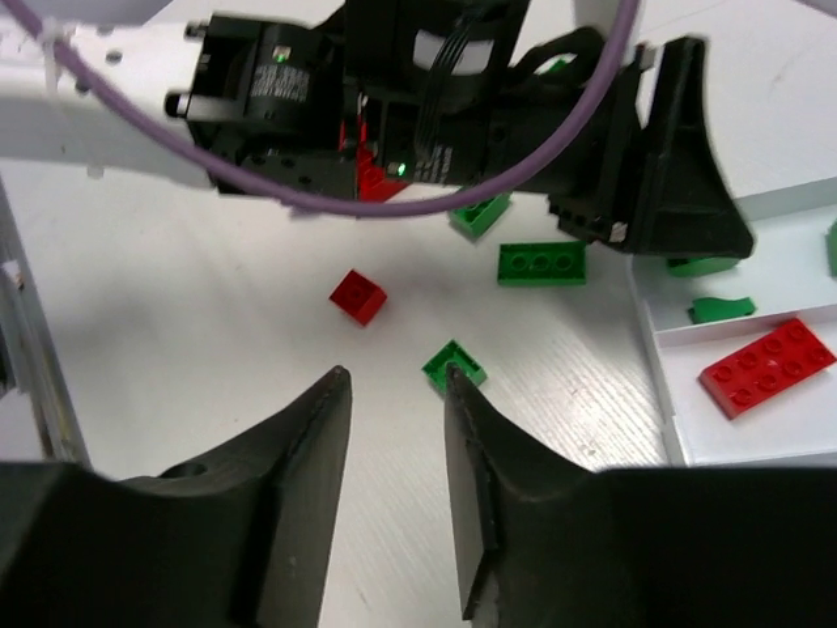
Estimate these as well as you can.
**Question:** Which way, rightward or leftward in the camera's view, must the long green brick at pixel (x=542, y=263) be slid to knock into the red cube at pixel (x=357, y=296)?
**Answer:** leftward

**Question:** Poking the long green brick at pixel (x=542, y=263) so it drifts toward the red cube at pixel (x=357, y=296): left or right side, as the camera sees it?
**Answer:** right

